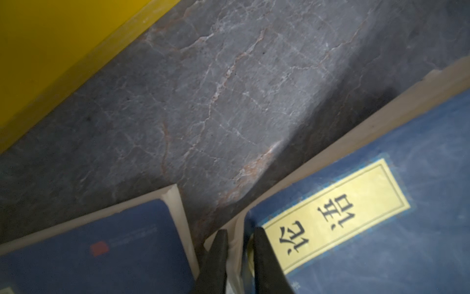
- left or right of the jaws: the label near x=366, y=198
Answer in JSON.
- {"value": "right"}
